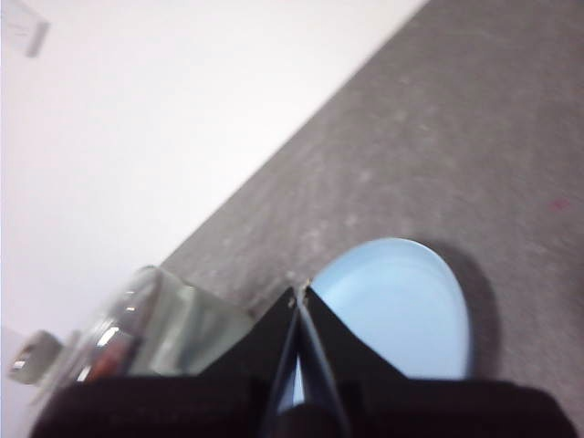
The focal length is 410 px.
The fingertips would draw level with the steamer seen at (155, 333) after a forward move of 0.15m.
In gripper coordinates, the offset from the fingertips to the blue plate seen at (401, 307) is 0.08m to the right, 0.10m down and 0.15m forward.
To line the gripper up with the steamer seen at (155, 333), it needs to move 0.11m to the left.
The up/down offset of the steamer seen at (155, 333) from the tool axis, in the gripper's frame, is 0.13m down.
